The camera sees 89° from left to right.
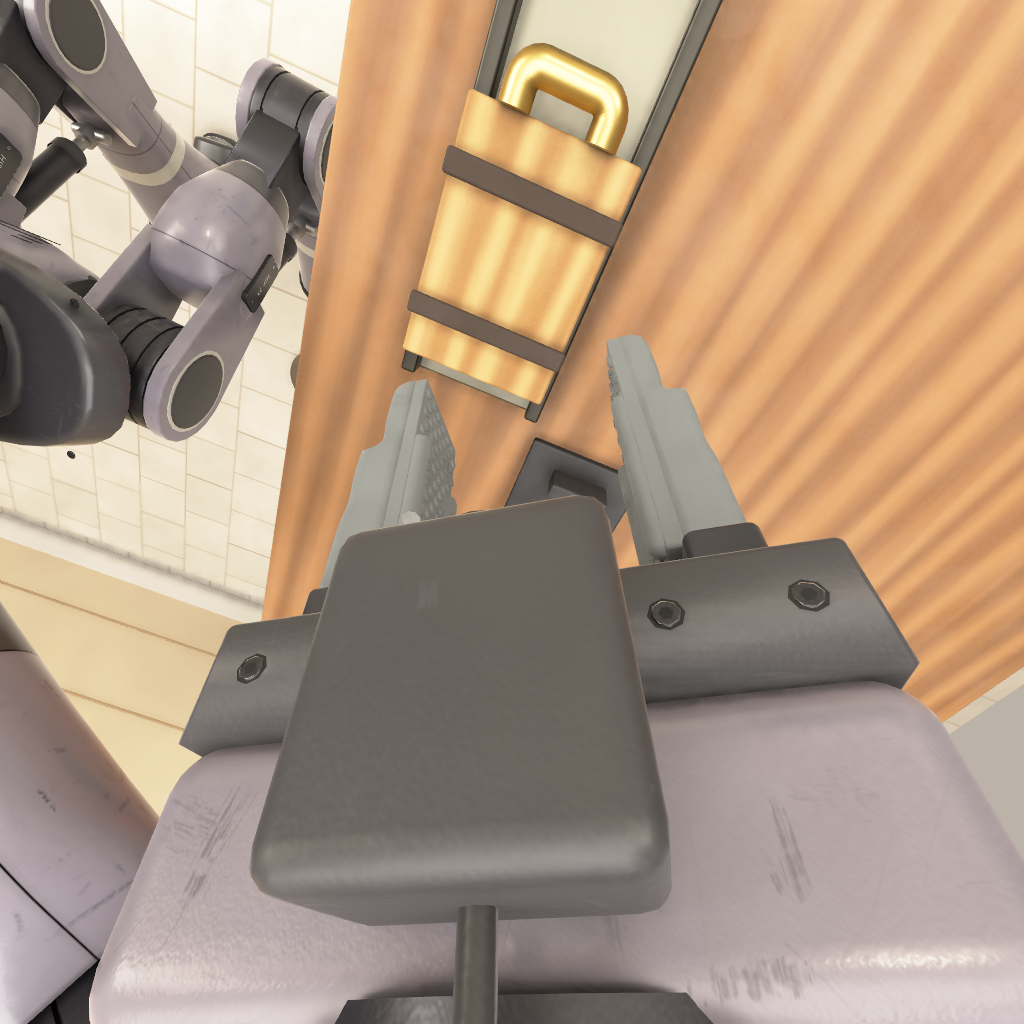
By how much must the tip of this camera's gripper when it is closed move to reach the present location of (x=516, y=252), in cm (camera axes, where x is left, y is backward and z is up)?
(0.1, -11.9, 10.4)

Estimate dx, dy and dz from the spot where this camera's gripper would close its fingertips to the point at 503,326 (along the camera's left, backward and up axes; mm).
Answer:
(9, -140, 72)

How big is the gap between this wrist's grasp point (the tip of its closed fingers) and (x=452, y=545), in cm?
10.7

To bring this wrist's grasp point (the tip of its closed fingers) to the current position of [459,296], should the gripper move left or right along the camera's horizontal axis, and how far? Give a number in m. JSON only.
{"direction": "left", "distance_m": 0.033}

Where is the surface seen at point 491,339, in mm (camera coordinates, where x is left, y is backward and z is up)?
(12, -294, 98)

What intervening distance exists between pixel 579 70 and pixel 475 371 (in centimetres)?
14.7

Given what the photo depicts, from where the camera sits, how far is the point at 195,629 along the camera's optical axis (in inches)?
59.50

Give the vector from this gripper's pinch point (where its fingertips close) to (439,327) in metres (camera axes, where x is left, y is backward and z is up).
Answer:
(0.046, -0.144, 0.073)

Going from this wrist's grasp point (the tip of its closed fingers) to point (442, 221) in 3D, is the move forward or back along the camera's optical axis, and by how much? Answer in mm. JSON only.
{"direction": "forward", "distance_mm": 115}

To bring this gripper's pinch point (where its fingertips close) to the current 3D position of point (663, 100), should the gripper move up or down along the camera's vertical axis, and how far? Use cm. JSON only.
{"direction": "up", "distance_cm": 17.3}

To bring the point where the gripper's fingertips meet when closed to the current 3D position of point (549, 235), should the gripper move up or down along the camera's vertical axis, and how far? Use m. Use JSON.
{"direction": "up", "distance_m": 0.110}

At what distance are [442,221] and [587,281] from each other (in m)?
0.082

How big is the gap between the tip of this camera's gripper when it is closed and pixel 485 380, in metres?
0.165

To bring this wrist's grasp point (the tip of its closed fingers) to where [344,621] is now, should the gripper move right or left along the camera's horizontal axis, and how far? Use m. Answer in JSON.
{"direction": "left", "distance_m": 0.020}

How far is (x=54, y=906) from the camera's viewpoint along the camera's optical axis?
0.191m

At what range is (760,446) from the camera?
1.230 feet

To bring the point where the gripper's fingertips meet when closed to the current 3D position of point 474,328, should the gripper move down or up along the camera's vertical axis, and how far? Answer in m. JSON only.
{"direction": "up", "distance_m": 0.070}

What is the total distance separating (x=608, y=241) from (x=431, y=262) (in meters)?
0.095

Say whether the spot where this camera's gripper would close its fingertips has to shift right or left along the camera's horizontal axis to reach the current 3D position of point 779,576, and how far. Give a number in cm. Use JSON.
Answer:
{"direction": "right", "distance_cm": 3.2}

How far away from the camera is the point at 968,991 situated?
0.131 ft
